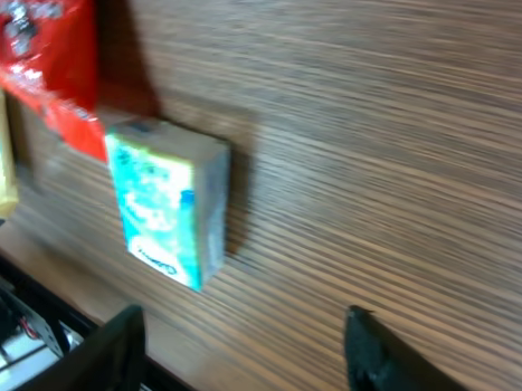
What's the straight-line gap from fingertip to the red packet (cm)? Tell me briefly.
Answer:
About 14.0 centimeters straight-line.
